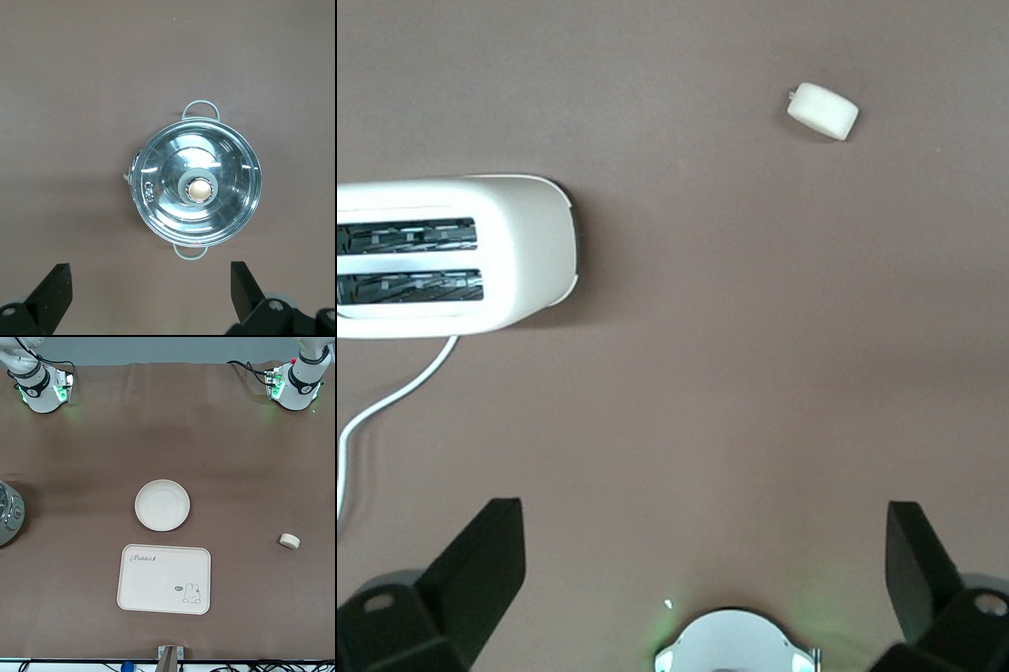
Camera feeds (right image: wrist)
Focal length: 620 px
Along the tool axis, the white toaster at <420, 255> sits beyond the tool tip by 0.352 m.
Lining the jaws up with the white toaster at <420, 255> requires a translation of 0.258 m left and 0.072 m up.
